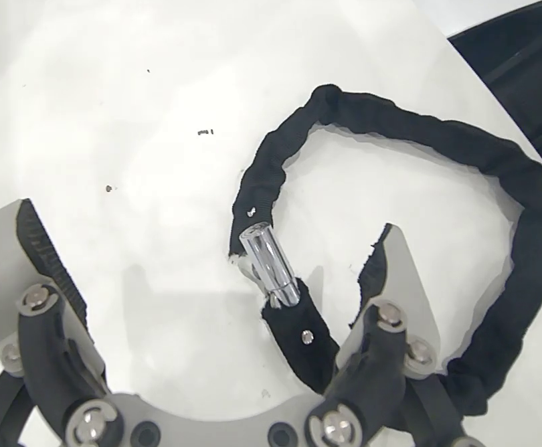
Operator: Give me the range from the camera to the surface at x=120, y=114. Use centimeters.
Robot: 23.7
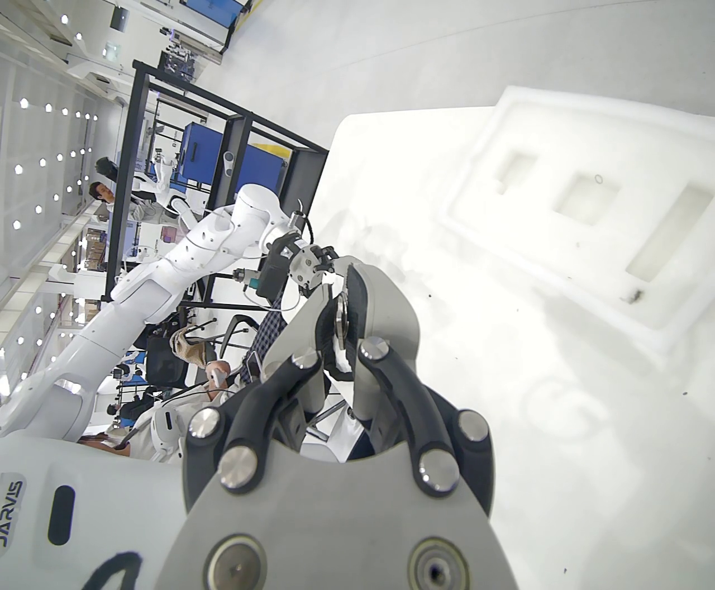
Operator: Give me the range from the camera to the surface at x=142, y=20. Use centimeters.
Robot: 434.5
